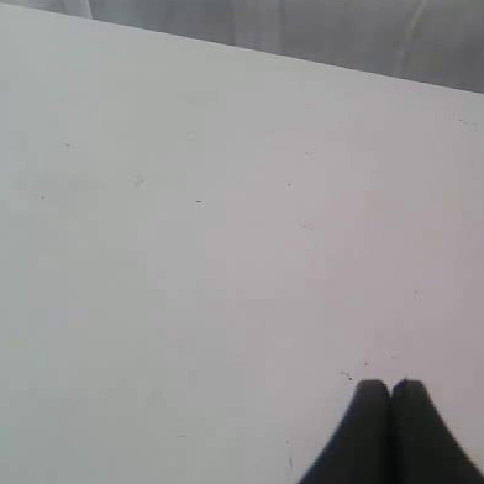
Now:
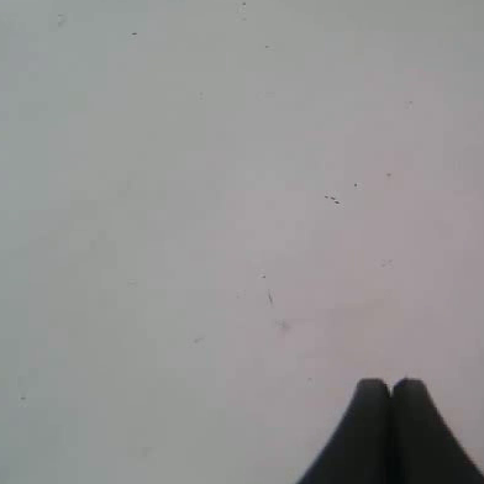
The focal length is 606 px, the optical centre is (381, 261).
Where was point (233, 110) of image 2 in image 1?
[274, 282]
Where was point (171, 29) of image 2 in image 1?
[228, 199]
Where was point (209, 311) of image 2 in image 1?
[243, 467]
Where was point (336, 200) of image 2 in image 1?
[350, 376]
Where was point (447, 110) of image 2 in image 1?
[445, 304]
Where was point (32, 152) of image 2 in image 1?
[110, 303]
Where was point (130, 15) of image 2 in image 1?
[195, 182]
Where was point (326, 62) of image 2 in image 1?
[351, 246]
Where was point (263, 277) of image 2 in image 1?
[288, 440]
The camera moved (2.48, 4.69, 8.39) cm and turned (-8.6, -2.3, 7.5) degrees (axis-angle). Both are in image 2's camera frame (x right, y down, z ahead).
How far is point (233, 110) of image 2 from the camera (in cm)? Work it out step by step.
In image 1: (274, 282)
Lens distortion: small
Without the rotation = (274, 282) rotated by (8.6, 2.3, -7.5) degrees = (296, 203)
Shift in y = 203 − 110 = 93 px
Pixels from centre = 203 − 261 = -58 px
Depth = (focal length × move down − pixels from centre × move ahead) / shift = (606 × 4.69 − (-58) × 8.39) / 93 = (2842.14 − (-486.62)) / 93 = 3328.76 / 93 = 35.8 cm
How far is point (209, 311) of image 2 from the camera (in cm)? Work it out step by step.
In image 1: (243, 467)
Lens distortion: small
Without the rotation = (243, 467) rotated by (8.6, 2.3, -7.5) degrees = (294, 383)
Shift in x = 294 − 209 = 85 px
Pixels from centre = 294 − 381 = -87 px
Depth = (focal length × move right − pixels from centre × move ahead) / shift = (606 × 2.48 − (-87) × 8.39) / 85 = (1502.88 − (-729.93)) / 85 = 2232.81 / 85 = 26.3 cm
